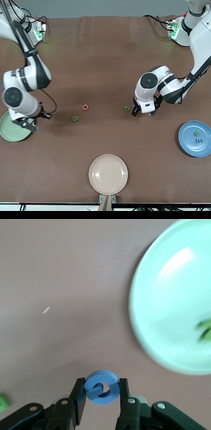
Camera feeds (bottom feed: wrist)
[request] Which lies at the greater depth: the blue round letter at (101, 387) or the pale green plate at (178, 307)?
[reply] the pale green plate
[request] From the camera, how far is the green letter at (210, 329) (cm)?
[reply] 23.7 cm
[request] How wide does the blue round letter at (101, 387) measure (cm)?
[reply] 2.9 cm
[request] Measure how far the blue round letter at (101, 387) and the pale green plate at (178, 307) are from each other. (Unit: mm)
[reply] 152 mm
